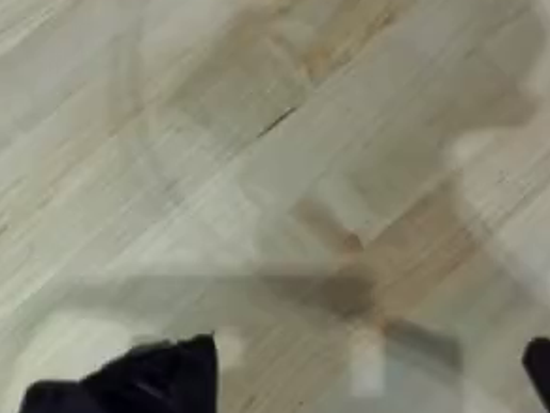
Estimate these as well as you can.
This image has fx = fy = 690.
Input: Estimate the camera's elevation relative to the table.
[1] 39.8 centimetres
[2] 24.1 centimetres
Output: 1
